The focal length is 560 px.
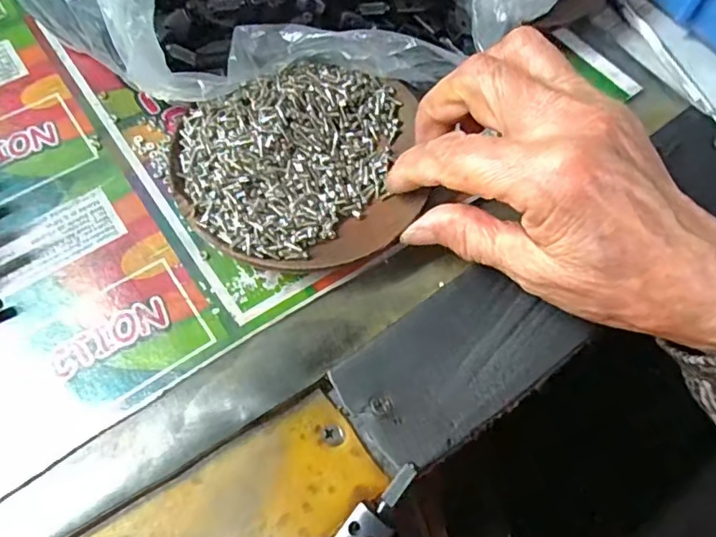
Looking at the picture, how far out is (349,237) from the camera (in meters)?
0.240

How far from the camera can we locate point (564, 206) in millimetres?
179

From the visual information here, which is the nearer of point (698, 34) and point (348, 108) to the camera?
point (348, 108)

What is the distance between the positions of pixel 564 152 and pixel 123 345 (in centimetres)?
17.7

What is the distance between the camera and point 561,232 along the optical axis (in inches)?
7.32

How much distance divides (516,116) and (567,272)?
57 millimetres

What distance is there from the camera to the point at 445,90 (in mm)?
213

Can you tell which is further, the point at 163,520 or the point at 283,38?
the point at 283,38

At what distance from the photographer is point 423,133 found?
0.232 metres

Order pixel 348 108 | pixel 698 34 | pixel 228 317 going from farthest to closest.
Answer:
pixel 698 34 > pixel 348 108 > pixel 228 317

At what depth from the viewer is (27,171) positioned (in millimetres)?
260

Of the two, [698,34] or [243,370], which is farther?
[698,34]

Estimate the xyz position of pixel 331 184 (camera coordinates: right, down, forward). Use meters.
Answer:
(-0.012, -0.037, 0.247)

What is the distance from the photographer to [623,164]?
0.183 meters

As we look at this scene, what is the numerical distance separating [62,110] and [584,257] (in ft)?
0.818

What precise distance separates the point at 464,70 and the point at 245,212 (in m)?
0.101

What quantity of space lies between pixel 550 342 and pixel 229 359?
4.95 inches

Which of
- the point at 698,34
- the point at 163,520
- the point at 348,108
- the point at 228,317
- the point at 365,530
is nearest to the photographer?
the point at 365,530

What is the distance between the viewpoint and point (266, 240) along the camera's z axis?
0.229 metres

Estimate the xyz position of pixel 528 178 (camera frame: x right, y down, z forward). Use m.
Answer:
(0.055, -0.029, 0.181)

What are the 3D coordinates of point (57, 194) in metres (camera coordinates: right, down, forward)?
(-0.136, -0.034, 0.255)

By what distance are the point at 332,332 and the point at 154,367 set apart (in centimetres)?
7.0

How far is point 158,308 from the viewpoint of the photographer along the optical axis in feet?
0.760
